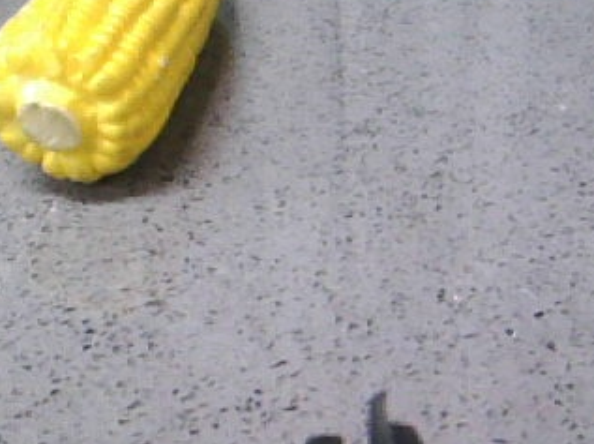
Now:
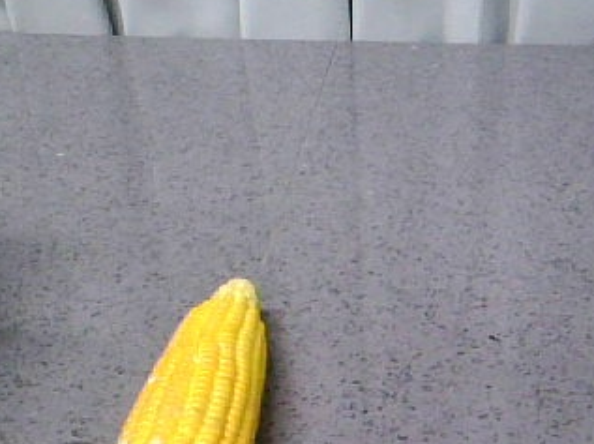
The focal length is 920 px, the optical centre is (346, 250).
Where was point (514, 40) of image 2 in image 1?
out of view
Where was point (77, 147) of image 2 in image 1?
out of view
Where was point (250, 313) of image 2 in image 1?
out of view
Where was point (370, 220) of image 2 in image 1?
out of view
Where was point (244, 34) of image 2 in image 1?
out of view
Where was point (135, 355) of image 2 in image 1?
hidden
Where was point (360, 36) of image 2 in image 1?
out of view
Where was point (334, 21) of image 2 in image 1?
out of view
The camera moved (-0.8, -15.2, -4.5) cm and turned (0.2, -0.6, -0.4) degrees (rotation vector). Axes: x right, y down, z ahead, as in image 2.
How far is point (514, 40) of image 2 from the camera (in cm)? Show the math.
Match in image 1: out of view, so can't triangulate
Estimated depth ≈ 72.6 cm
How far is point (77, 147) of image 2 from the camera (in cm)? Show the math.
Match in image 1: out of view, so can't triangulate
Estimated depth ≈ 60.8 cm
